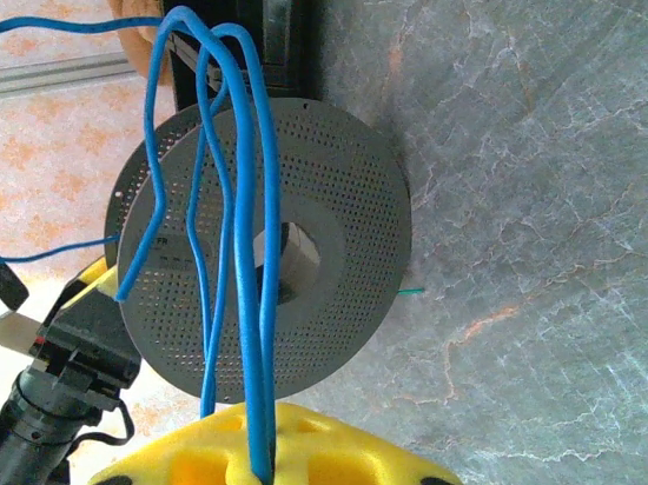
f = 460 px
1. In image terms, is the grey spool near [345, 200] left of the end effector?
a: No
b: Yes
a
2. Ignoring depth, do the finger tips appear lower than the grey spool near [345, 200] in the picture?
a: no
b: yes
b
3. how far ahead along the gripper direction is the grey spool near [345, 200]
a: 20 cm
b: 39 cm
a
